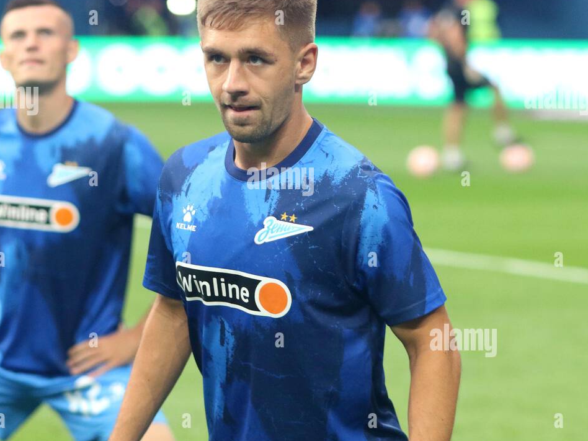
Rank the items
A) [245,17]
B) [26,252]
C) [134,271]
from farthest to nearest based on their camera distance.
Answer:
[134,271], [26,252], [245,17]

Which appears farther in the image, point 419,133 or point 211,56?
point 419,133

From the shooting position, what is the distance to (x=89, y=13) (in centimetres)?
3788

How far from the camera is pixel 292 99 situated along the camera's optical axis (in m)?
3.98

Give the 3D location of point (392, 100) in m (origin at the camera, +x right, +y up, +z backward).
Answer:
(2.32, 2.83, -29.72)

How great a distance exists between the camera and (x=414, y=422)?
12.8 feet

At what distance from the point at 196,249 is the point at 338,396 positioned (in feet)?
2.18

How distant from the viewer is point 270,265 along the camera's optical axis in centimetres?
402

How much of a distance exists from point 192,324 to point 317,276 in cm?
53

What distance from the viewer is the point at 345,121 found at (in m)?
26.4

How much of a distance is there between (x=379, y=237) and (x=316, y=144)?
40cm

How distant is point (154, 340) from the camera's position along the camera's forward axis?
14.3 ft

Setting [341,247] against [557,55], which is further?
[557,55]

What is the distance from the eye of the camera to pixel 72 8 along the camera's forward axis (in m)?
38.4

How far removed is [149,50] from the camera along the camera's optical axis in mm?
30550

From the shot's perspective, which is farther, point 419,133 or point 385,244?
point 419,133

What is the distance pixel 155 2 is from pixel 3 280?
36.4 metres

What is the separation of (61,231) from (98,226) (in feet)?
0.59

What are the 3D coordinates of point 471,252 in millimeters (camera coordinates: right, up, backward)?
(1951, -347, -13831)

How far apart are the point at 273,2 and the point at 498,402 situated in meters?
5.34

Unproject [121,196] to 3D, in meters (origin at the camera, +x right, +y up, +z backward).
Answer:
(-0.81, 0.11, -5.90)

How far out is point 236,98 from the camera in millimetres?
3858

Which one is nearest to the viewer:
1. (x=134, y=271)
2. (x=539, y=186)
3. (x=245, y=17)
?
(x=245, y=17)
